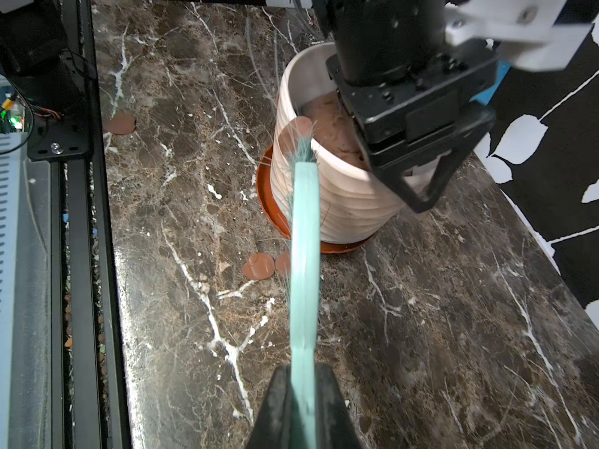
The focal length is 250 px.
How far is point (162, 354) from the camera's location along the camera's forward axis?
286 millimetres

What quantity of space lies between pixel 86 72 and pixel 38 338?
39.3 centimetres

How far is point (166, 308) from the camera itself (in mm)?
306

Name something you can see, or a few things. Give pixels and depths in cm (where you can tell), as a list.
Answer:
- brush bristles (301, 152)
- teal brush (303, 240): 8.4 cm
- mud blob (296, 130)

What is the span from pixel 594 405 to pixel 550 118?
450mm

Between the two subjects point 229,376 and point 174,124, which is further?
point 174,124

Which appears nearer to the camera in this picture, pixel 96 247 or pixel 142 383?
pixel 142 383

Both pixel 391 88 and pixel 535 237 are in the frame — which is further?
pixel 535 237

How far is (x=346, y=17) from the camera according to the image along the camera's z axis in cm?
12.5

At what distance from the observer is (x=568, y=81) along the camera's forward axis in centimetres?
43.8

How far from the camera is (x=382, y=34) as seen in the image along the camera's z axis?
0.409ft

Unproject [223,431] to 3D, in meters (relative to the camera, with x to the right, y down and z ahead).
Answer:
(-0.083, 0.210, 0.268)

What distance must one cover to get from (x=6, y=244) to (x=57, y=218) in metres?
0.053

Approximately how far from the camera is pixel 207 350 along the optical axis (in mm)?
297

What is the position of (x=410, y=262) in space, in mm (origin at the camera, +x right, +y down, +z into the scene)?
(182, 59, 411)

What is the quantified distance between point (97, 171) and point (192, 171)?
0.126m

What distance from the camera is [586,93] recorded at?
0.422 m

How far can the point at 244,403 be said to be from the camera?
0.926ft
